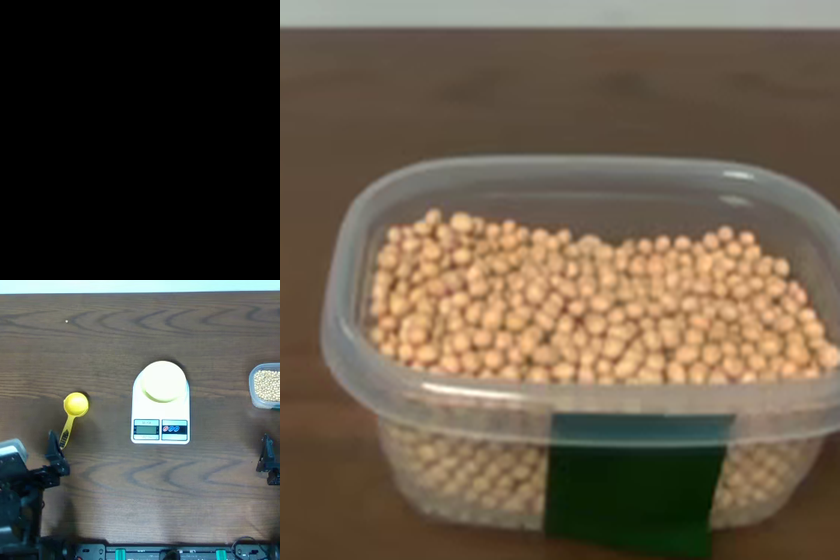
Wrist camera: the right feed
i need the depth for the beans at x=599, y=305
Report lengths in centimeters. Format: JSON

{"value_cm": 29.7}

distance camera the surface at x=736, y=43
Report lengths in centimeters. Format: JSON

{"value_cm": 60.2}

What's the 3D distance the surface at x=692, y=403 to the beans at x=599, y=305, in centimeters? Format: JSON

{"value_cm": 5.6}

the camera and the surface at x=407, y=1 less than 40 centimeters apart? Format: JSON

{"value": false}

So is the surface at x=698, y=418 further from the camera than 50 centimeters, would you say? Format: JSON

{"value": false}

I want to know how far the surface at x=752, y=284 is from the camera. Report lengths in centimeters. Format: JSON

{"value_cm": 31.4}

